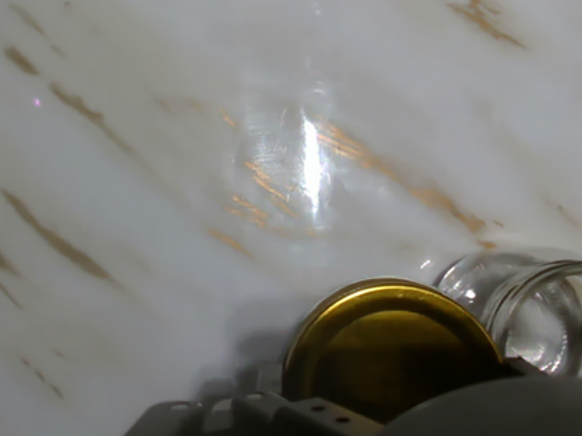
Question: In this picture, how far from the camera is the spot at pixel (29,190)?
Answer: 12.5 inches

Question: Depth to the spot at pixel (245,150), please.
Answer: 12.6 inches

Question: Need depth of the spot at pixel (497,182) from the camera.
Answer: 12.7 inches

Question: Distance of the spot at pixel (92,368) from the lens?
Answer: 12.4 inches

Question: Quick one: depth of the spot at pixel (488,86)?
Answer: 12.8 inches

Question: I want to know how far the spot at pixel (495,92) is from the spot at pixel (245,150).
Answer: 5.2 inches

Question: What's the distance from my viewpoint to the spot at pixel (495,92)?
Answer: 12.8 inches

